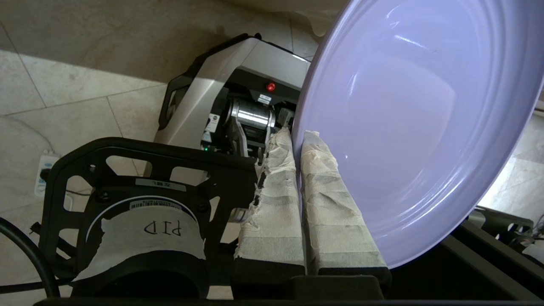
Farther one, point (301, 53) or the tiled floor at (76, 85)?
Point (301, 53) lies farther out.

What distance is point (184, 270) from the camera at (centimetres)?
Somewhere near 17.9 centimetres.

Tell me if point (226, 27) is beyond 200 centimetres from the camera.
Nope

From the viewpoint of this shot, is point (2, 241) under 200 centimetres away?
Yep

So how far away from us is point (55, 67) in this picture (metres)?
The camera is 0.864 metres from point (55, 67).

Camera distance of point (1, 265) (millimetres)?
1089 millimetres or so.

